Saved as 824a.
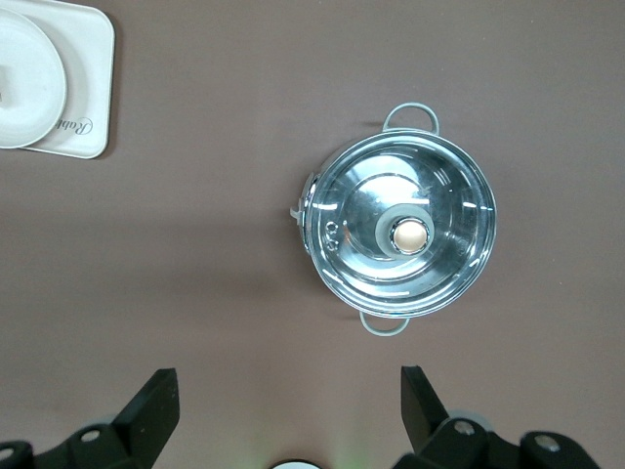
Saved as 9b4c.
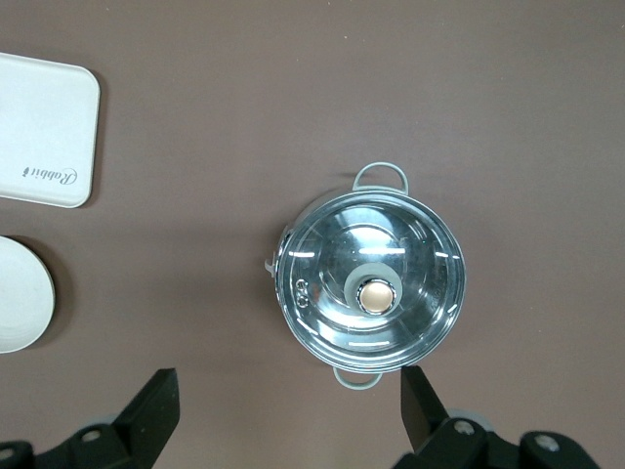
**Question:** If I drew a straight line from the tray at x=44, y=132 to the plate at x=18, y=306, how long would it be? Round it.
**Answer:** The direct distance between the tray at x=44, y=132 and the plate at x=18, y=306 works out to 29 cm.

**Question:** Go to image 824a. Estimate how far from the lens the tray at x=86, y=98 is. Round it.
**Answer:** The distance between the lens and the tray at x=86, y=98 is 57 cm.

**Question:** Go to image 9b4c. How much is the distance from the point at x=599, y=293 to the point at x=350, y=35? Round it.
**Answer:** The Euclidean distance from the point at x=599, y=293 to the point at x=350, y=35 measures 57 cm.

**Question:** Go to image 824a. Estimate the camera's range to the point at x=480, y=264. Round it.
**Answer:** Looking through the camera, the point at x=480, y=264 is about 49 cm away.

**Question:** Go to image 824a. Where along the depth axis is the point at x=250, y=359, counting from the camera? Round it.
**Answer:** The camera sees the point at x=250, y=359 at a depth of 65 cm.

